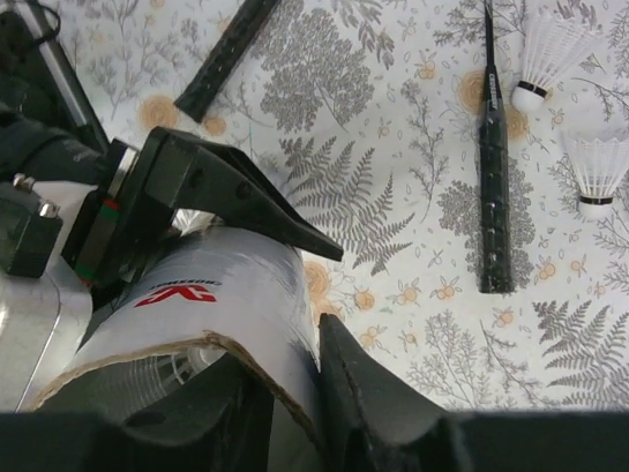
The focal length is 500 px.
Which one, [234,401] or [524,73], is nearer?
[234,401]

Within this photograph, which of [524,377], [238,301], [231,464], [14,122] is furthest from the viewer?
[524,377]

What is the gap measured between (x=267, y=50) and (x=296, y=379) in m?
0.43

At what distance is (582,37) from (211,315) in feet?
1.54

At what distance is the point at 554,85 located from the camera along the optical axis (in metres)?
0.47

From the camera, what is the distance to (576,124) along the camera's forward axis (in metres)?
0.47

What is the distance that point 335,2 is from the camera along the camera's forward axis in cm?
47.2

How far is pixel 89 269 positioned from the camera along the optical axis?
0.552ft

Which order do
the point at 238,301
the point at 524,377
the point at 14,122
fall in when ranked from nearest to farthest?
the point at 238,301 < the point at 14,122 < the point at 524,377

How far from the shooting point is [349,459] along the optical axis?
0.241 feet

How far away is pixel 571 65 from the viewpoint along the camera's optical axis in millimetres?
454

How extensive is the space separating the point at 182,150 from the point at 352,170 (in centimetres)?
32.5

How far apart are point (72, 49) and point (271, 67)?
7.76 inches

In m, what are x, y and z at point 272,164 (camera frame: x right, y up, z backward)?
(-0.040, 0.068, -0.481)

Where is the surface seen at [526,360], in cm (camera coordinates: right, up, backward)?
(20.5, -12.1, -48.2)

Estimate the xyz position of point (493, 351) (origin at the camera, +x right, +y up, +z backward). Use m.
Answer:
(0.173, -0.112, -0.483)

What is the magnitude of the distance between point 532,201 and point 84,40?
45.5 centimetres

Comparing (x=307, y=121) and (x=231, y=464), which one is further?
(x=307, y=121)

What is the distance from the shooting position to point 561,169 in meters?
0.47

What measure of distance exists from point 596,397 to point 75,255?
0.49 metres

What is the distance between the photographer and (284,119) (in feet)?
1.57

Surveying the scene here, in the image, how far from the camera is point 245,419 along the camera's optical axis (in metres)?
0.09

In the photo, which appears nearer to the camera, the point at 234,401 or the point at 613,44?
the point at 234,401
